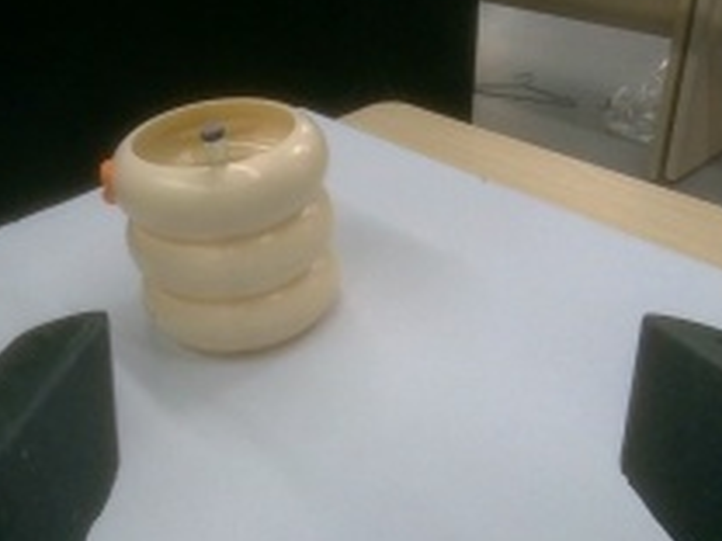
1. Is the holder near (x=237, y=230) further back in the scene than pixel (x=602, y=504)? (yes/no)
yes
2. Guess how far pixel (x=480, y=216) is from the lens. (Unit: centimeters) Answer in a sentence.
The camera sees pixel (x=480, y=216) at a depth of 46.4 centimeters.
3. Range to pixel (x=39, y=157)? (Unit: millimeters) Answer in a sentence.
Pixel (x=39, y=157) is at a depth of 1100 millimeters.
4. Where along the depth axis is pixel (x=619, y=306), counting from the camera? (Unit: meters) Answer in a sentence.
From the lens, pixel (x=619, y=306) is about 0.383 meters away.
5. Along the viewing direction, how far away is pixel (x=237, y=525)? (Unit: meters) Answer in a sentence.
The camera sees pixel (x=237, y=525) at a depth of 0.283 meters.
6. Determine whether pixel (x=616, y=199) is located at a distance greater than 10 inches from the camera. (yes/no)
yes
